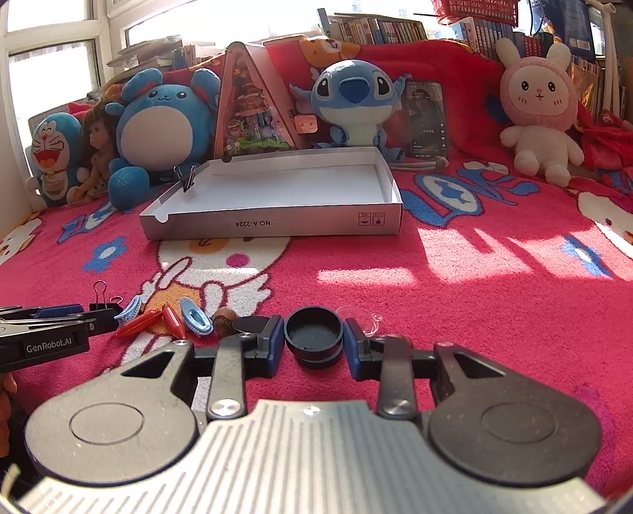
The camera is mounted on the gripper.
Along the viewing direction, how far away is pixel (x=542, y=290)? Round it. 20 cm
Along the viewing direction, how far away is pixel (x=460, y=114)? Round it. 48 cm
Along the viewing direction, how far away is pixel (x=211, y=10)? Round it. 62 cm
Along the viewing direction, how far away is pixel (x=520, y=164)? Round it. 41 cm
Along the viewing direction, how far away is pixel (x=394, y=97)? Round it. 44 cm
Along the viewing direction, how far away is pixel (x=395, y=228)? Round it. 29 cm
